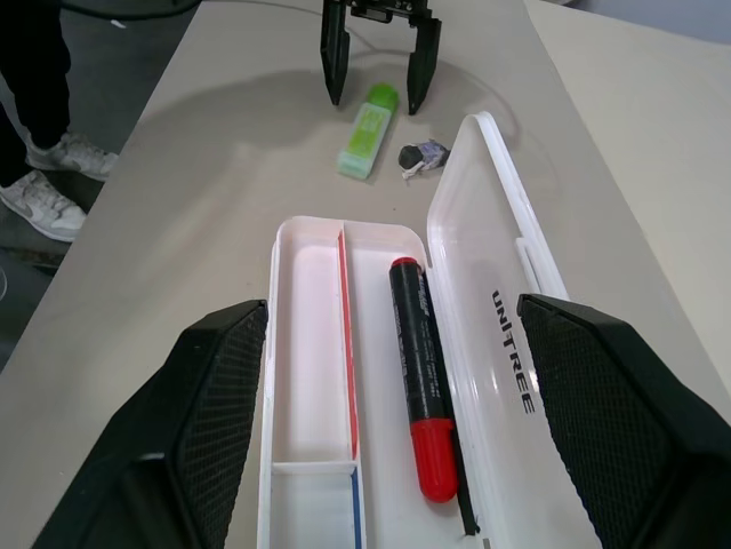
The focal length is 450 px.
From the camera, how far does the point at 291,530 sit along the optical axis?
0.186 metres

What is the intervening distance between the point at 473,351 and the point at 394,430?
5.4cm

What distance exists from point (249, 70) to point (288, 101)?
0.046m

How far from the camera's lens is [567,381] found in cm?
8.3

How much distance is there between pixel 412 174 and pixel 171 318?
0.191m

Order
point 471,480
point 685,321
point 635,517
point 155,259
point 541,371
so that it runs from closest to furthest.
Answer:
point 635,517 < point 541,371 < point 471,480 < point 155,259 < point 685,321

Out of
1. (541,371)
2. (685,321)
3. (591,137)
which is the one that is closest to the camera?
(541,371)

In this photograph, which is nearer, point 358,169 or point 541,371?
point 541,371

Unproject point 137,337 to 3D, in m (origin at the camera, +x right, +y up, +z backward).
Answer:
(-0.107, -0.030, -0.216)

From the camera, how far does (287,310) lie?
245 millimetres

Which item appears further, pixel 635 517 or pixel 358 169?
pixel 358 169

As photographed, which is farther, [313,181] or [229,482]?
[313,181]

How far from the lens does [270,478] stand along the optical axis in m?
0.194

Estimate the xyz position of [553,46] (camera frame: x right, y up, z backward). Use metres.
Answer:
(0.222, 0.261, -0.509)

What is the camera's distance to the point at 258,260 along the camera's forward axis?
0.256 metres

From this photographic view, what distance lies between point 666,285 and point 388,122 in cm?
23.9

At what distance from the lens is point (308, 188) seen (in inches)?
11.70

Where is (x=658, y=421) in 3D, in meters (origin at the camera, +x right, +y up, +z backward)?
(0.040, -0.020, -0.060)

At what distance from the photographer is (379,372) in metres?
0.236

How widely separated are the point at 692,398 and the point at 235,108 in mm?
328

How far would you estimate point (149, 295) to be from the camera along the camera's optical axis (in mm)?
230

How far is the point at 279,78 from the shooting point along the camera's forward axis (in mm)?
358

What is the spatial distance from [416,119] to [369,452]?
0.864 ft
